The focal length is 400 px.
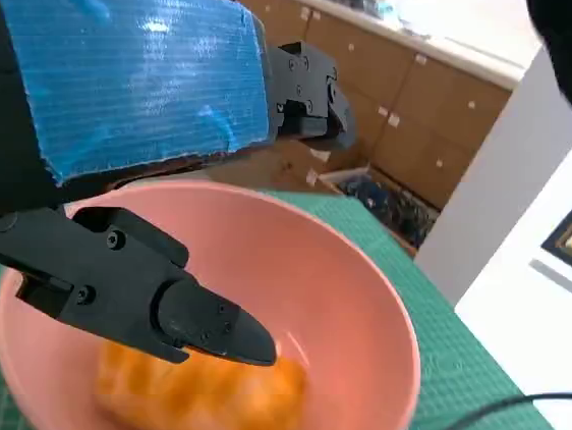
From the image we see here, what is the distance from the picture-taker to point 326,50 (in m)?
1.928

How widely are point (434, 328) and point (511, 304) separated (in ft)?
2.210

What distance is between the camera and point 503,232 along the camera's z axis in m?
0.809

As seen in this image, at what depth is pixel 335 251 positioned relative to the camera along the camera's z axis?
0.272 meters

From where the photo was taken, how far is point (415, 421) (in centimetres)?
27.7

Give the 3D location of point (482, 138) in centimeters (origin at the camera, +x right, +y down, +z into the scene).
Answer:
(72.1, -28.2, 148.1)

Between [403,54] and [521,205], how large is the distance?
1.083m

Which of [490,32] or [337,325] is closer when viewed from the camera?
[337,325]

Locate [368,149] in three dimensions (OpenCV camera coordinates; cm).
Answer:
(37.7, -29.9, 183.8)

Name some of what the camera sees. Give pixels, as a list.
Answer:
- bread [203, 404]

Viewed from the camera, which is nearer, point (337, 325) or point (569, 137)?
point (337, 325)

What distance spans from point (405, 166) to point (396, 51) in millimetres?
478

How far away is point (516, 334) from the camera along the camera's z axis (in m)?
0.911

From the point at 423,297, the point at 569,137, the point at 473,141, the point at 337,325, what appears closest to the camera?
the point at 337,325

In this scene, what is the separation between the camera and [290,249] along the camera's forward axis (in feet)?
0.928

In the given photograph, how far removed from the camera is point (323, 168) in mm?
1730

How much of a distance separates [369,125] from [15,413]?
69.55 inches

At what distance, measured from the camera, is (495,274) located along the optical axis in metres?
0.875
